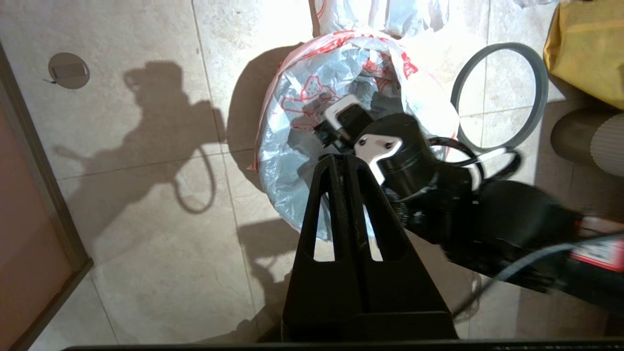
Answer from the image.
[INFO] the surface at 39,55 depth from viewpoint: 21.8 in
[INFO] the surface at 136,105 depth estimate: 23.7 in
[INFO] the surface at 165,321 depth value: 29.0 in
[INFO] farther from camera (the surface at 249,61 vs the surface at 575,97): the surface at 575,97
